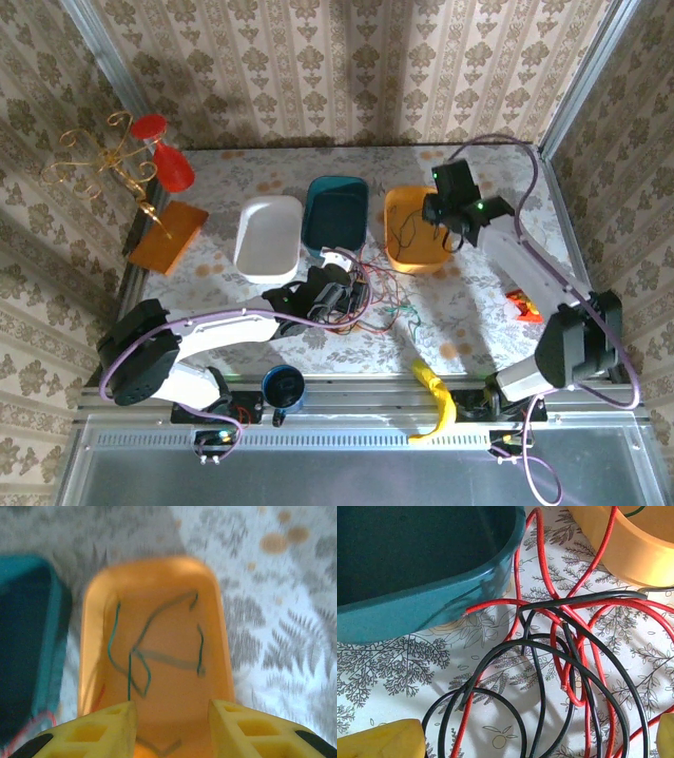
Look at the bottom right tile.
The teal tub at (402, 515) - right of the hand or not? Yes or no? No
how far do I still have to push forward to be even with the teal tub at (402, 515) 19.9 cm
